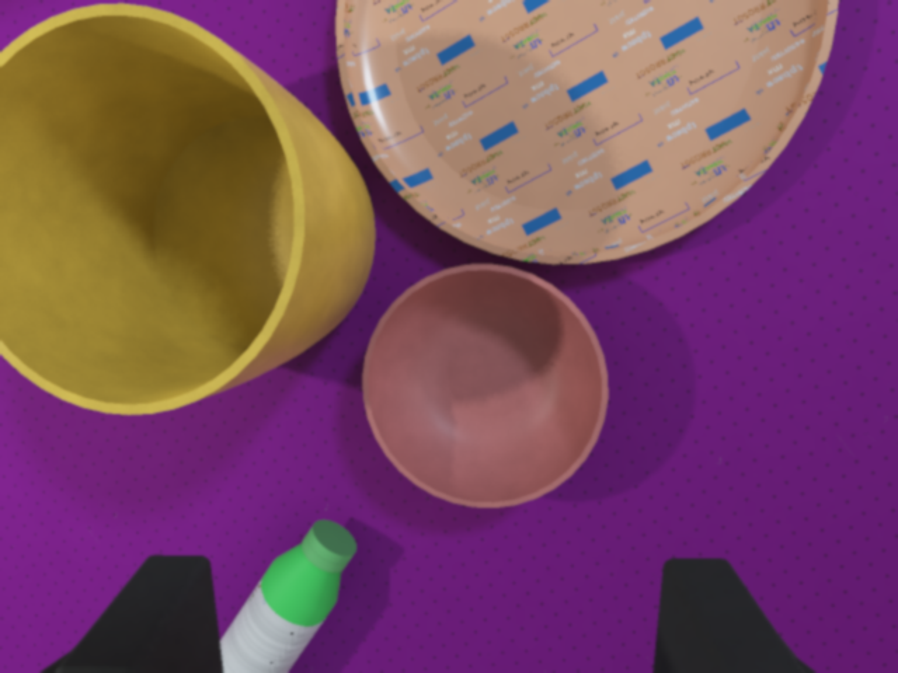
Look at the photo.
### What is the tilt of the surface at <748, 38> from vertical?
90°

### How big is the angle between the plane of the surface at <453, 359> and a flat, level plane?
1°

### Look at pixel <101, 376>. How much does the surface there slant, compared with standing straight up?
1°

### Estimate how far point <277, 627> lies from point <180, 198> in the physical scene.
266 millimeters

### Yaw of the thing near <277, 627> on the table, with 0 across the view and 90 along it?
56°

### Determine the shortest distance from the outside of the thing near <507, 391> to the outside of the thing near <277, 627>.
68 millimeters

